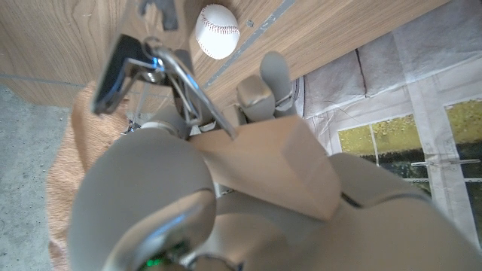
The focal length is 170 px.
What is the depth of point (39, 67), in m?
0.386
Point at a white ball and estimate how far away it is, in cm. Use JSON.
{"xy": [216, 23], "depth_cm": 24.9}
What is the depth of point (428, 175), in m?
0.326
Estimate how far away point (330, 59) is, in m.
0.473
